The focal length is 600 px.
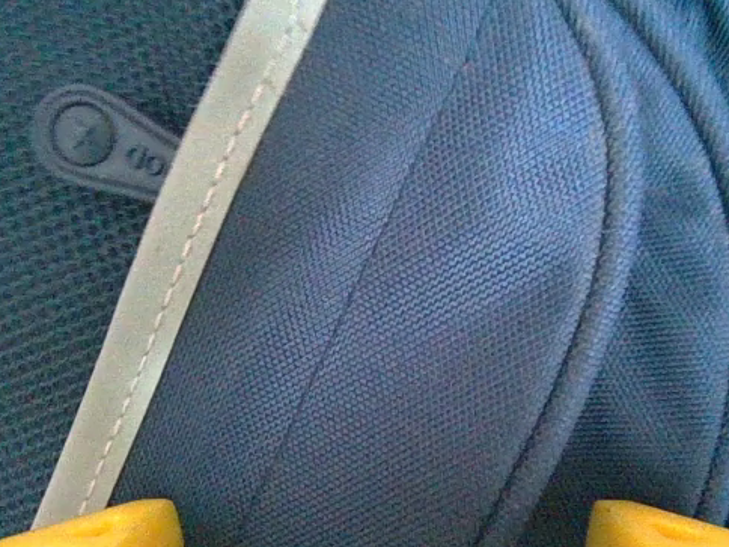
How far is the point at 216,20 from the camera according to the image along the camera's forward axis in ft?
0.307

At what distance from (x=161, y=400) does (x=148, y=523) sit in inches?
0.83

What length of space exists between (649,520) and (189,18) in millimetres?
100

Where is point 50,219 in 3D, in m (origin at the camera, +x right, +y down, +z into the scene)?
(-0.050, -0.009, 0.095)

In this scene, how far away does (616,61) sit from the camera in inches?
3.58

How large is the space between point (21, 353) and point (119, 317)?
0.017 meters

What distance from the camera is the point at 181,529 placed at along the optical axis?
95mm

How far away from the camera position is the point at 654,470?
0.094m

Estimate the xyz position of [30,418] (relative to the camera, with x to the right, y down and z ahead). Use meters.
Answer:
(-0.055, 0.024, 0.097)

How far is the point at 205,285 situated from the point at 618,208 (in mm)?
65

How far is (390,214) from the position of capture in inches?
3.54

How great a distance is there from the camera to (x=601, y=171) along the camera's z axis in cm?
8.9

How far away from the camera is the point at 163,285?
0.096 m

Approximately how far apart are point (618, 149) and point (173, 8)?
7.1 centimetres

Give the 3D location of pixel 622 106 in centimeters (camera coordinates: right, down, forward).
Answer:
(3.9, -2.5, 9.0)

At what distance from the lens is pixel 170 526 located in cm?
8.9

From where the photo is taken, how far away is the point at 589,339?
0.287 feet
